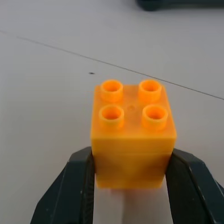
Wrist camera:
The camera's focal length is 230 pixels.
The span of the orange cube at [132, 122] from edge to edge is 3.0 centimetres.
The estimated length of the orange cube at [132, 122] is 4.5 centimetres.
